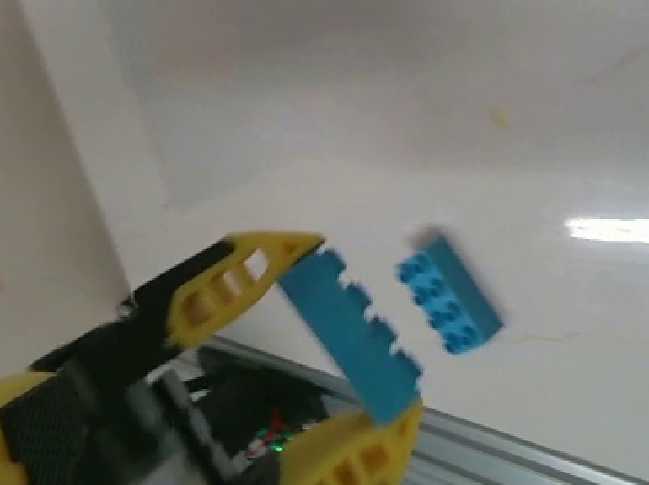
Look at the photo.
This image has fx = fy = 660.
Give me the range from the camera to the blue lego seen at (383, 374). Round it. The blue lego seen at (383, 374) appears at a camera distance of 23cm.
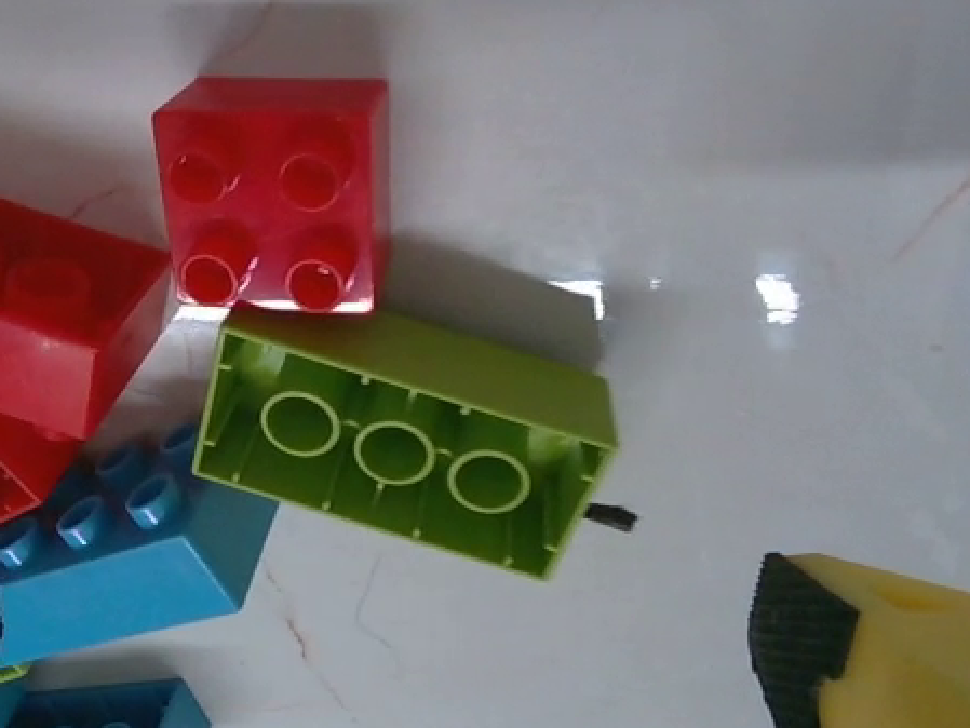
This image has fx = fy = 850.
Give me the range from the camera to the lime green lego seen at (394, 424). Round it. The lime green lego seen at (394, 424) appears at a camera distance of 13cm.
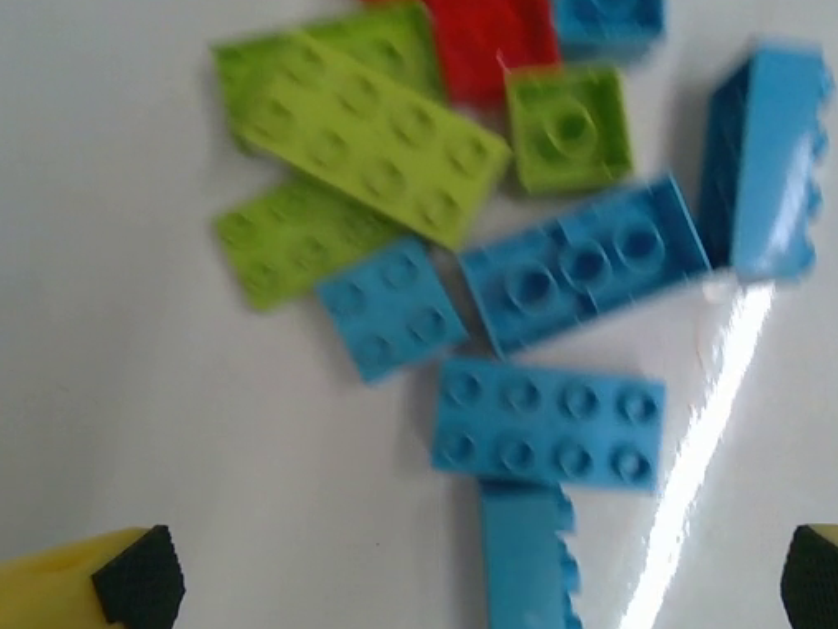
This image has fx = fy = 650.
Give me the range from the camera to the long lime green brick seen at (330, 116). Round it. The long lime green brick seen at (330, 116) appears at a camera distance of 17cm.
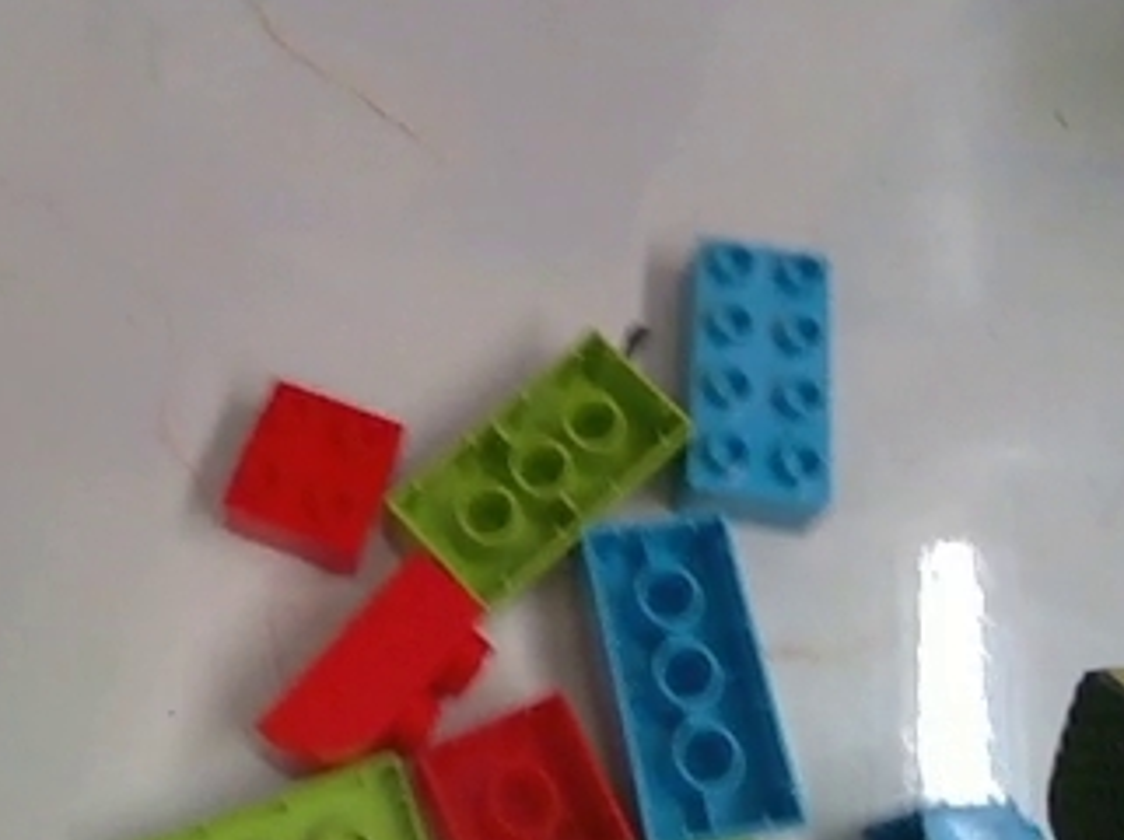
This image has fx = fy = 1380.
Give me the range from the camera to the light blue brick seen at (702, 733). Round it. The light blue brick seen at (702, 733) appears at a camera distance of 27cm.
